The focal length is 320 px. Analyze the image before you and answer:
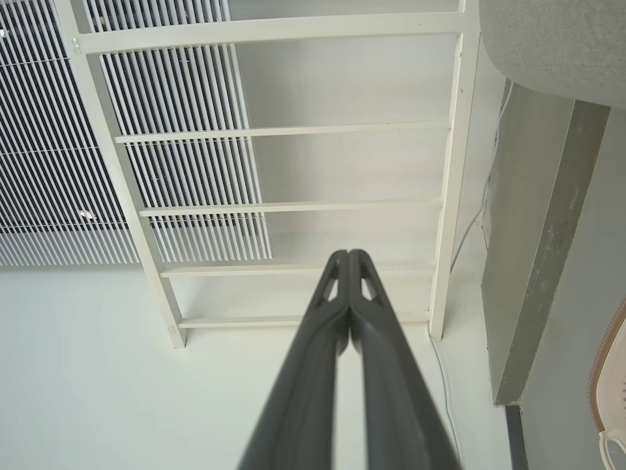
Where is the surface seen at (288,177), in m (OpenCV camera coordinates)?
(-0.078, -0.192, 1.065)

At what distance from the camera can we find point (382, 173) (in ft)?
3.366

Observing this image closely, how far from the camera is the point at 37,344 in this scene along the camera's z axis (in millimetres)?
1162

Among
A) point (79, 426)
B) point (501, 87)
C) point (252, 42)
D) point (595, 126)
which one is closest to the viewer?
point (595, 126)

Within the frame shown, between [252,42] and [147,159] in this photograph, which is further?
[147,159]

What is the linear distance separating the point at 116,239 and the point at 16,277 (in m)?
0.481

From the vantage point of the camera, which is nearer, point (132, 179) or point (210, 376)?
point (132, 179)

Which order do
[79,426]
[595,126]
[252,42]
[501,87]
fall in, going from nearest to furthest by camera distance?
[595,126] → [252,42] → [501,87] → [79,426]

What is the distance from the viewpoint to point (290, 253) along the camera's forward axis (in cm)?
112.2

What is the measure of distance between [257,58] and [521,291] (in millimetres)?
947

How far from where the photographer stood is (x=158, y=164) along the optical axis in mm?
867

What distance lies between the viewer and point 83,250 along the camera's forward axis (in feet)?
3.929

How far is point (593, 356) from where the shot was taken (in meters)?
0.598

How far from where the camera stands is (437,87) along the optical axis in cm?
89.2

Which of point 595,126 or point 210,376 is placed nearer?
point 595,126

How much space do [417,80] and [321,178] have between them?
1.343 ft

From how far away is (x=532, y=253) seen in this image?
0.695 metres

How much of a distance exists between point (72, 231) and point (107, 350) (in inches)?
17.05

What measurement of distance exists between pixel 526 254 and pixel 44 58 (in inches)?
52.04

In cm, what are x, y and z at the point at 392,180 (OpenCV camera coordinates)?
(26.2, -18.0, 103.3)

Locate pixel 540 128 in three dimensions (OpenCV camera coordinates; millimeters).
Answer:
(490, -231, 640)

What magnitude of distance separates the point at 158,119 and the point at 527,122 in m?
0.888

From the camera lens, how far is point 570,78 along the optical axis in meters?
0.236
